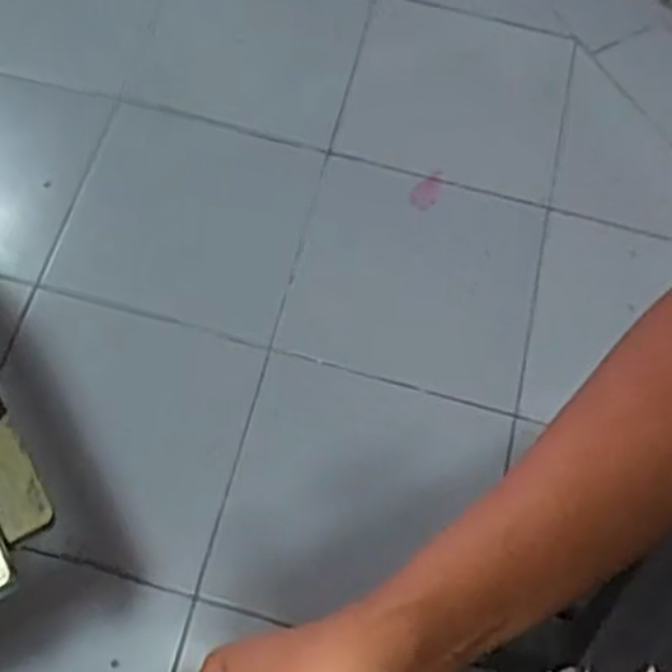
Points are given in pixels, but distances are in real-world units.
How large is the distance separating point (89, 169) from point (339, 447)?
62.5 centimetres

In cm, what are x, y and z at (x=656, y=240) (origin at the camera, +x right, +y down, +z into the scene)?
(55.2, -16.7, 163.4)

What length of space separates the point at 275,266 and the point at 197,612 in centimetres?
59.5

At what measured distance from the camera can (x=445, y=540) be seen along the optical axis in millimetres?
389

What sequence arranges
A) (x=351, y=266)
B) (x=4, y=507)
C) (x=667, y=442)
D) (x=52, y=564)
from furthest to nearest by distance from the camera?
1. (x=351, y=266)
2. (x=52, y=564)
3. (x=4, y=507)
4. (x=667, y=442)

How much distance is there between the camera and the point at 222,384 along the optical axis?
1.427 metres

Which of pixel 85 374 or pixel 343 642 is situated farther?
pixel 85 374

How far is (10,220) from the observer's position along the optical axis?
1.502 metres

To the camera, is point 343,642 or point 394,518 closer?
point 343,642

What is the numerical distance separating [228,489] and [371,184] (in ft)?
1.911

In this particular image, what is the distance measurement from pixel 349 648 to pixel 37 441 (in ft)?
3.565

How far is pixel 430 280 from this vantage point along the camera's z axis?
5.249 ft

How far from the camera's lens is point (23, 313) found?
1.435 meters

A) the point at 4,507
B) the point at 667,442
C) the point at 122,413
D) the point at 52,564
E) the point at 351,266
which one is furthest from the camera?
the point at 351,266

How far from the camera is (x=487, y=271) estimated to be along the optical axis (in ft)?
5.268

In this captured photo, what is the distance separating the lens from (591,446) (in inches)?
15.25

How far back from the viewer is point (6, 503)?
429 mm

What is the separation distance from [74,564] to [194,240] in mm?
584

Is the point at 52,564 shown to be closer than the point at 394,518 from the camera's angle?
Yes

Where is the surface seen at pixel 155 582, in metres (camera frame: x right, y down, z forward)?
(-0.264, 0.359, 1.311)

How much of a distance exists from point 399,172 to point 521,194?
23.1 centimetres

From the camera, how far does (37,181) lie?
1.521m

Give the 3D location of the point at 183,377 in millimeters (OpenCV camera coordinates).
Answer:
(-243, 66, 1426)
